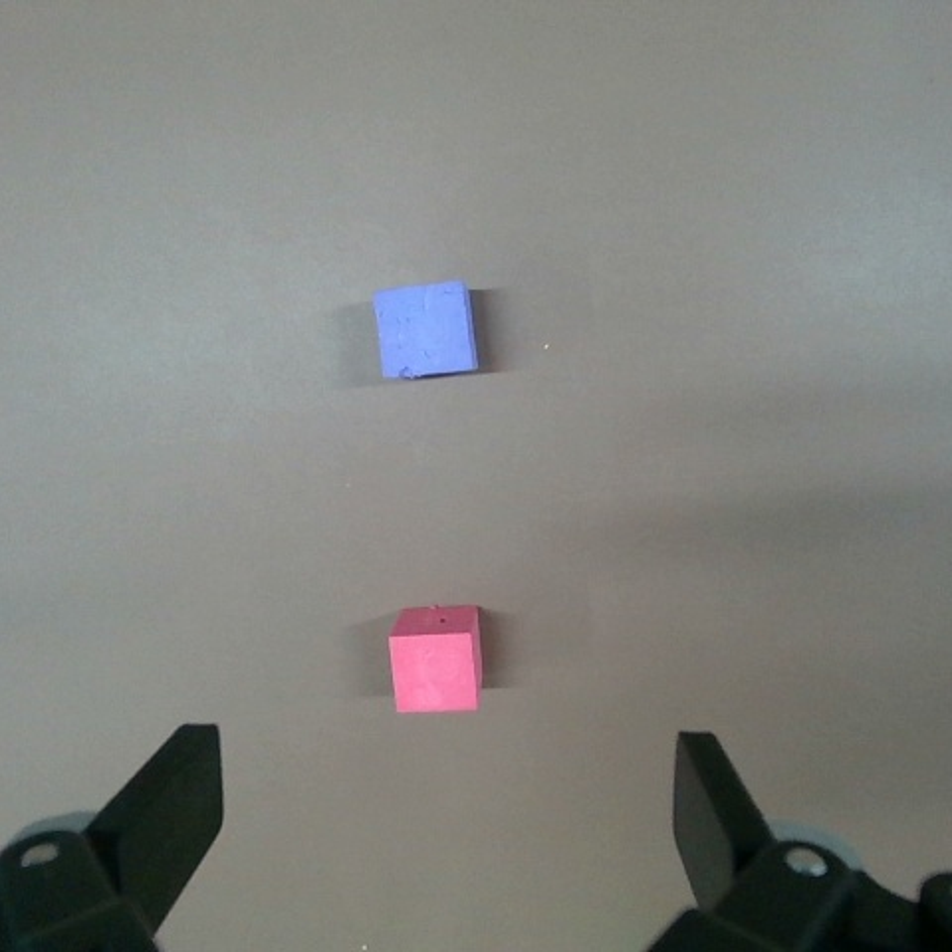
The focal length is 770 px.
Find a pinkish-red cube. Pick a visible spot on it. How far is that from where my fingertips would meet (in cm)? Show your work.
Where the fingertips would meet: pixel (449, 775), depth ≈ 16.4 cm
Pinkish-red cube: pixel (437, 659), depth ≈ 55.2 cm
Ahead = object depth - fingertip depth = 55.2 - 16.4 = 38.8 cm
Right of the fingertips ≈ -3.3 cm
Down from the fingertips ≈ 6.3 cm
Straight-line distance = sqrt(ahead^2 + right^2 + down^2) = sqrt(38.8^2 + (-3.3)^2 + 6.3^2) = 39.4 cm
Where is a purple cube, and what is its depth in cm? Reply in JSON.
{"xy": [425, 328], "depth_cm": 51.4}
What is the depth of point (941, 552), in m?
0.585
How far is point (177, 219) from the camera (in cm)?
56.1
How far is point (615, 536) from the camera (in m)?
0.591
